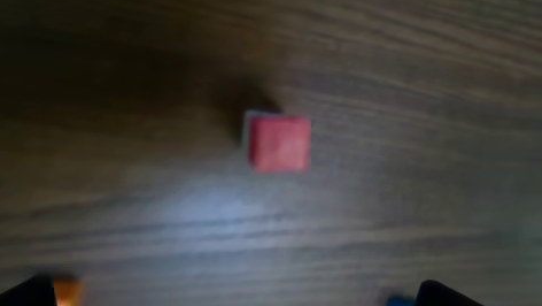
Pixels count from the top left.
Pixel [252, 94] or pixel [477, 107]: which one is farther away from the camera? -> pixel [477, 107]
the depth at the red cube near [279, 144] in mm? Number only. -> 177
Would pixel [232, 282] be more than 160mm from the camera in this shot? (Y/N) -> Y
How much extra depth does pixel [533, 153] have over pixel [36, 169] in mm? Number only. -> 77
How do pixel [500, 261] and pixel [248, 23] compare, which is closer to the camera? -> pixel [248, 23]
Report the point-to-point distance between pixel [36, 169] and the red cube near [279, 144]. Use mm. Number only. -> 145
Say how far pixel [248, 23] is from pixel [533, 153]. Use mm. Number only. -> 219
